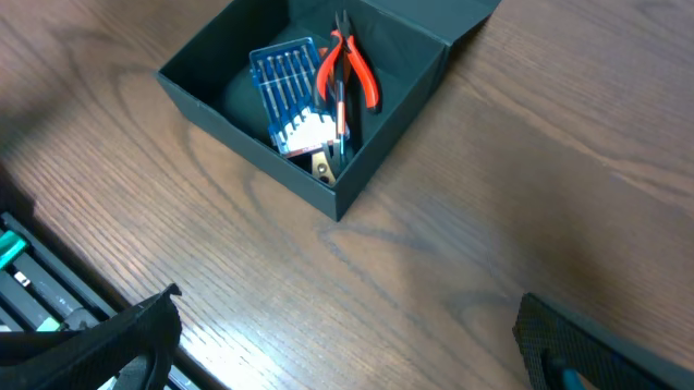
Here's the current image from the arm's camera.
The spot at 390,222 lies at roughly 344 mm from the camera.
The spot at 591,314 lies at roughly 316 mm from the camera.
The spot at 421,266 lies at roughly 330 mm from the camera.
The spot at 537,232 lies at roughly 343 mm from the camera.
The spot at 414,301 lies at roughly 319 mm from the camera.
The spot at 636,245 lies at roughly 339 mm from the camera.
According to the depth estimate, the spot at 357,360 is 301 mm from the camera.
